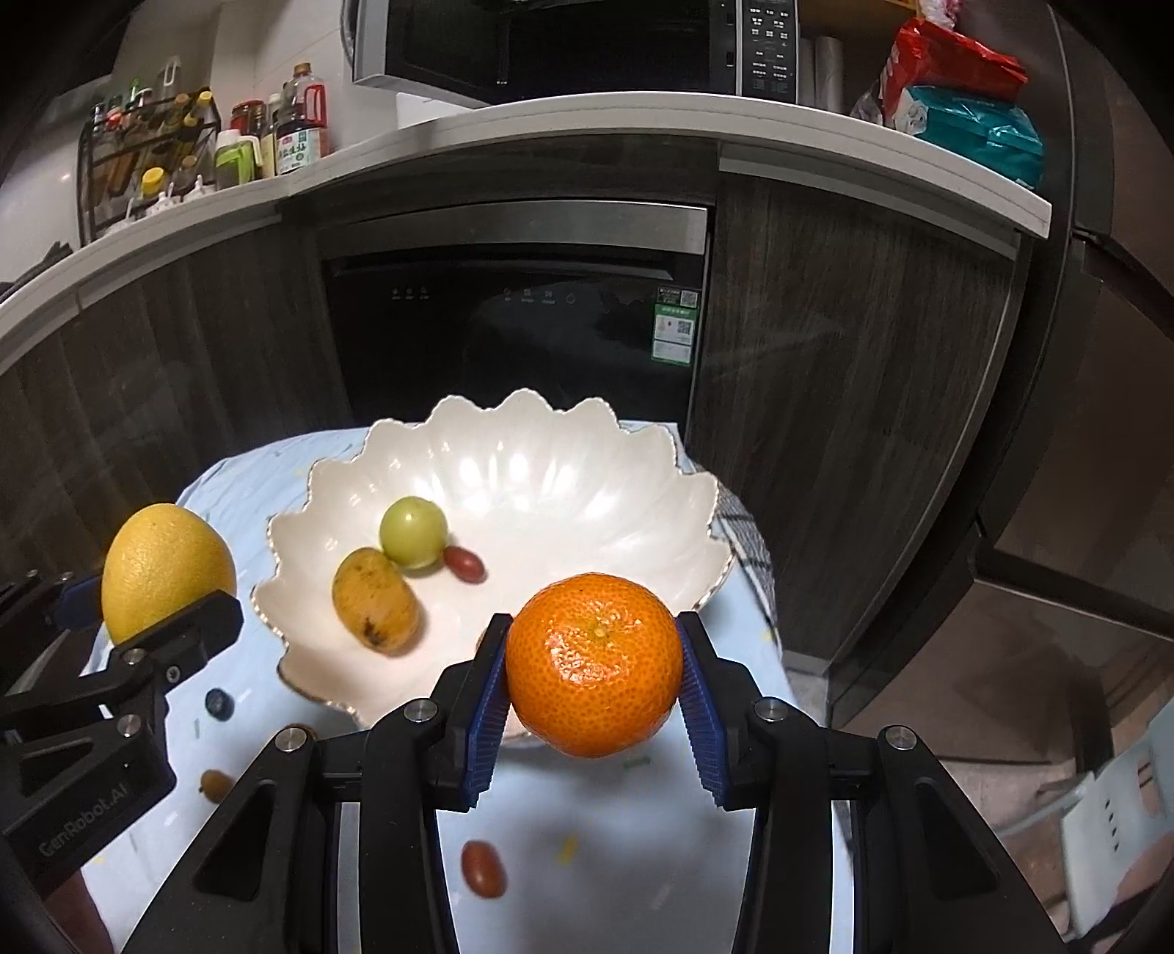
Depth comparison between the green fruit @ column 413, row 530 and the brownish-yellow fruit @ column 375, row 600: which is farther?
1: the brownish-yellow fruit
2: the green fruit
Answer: 2: the green fruit
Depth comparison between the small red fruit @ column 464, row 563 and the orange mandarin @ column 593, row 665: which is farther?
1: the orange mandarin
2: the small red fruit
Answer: 2: the small red fruit
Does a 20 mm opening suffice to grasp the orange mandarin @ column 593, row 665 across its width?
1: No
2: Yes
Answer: 1: No
